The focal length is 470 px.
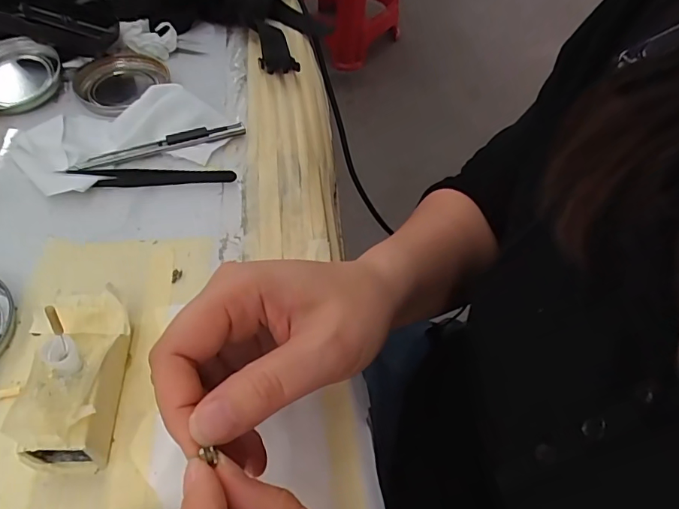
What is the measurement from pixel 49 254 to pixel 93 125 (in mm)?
126

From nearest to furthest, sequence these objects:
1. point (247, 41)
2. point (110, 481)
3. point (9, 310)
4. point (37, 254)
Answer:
1. point (110, 481)
2. point (9, 310)
3. point (37, 254)
4. point (247, 41)

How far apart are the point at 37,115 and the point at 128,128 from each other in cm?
8.9

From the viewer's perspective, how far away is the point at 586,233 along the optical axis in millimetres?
195

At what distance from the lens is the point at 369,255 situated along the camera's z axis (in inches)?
9.62

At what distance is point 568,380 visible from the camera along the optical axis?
199mm

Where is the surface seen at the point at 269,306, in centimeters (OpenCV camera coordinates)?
(-2.9, 2.1, 18.7)

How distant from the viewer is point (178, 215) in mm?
319

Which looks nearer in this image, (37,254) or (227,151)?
(37,254)

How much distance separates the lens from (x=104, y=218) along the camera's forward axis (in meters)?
0.307

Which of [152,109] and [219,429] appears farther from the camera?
[152,109]

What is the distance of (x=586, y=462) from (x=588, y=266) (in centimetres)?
7.5

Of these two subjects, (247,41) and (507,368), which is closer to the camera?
(507,368)

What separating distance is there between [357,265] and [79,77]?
0.332 m

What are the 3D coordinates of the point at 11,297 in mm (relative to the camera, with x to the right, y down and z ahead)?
(-196, 26, 263)

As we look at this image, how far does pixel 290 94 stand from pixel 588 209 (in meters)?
0.270

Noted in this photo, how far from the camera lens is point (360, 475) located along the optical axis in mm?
241

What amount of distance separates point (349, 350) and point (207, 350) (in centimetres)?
5.5

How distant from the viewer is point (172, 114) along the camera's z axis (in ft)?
1.160

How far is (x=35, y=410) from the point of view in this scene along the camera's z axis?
19.7 centimetres

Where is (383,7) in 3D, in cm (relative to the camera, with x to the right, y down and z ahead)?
(17.0, -99.1, 189.6)

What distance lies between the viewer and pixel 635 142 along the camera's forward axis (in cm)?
18.5

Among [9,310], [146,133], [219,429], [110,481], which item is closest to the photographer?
[219,429]
